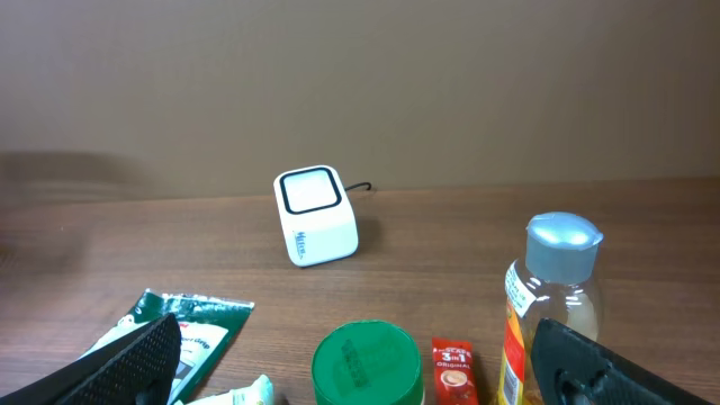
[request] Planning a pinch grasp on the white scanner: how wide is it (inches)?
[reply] The white scanner is approximately 3.3 inches in width.
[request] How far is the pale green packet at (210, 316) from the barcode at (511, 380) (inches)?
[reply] In the real scene, the pale green packet at (210, 316) and the barcode at (511, 380) are separated by 11.7 inches, point to point.
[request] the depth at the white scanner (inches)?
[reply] The depth of the white scanner is 18.0 inches.
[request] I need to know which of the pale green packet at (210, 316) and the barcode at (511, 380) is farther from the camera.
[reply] Looking at the pale green packet at (210, 316) and the barcode at (511, 380), the one further back is the pale green packet.
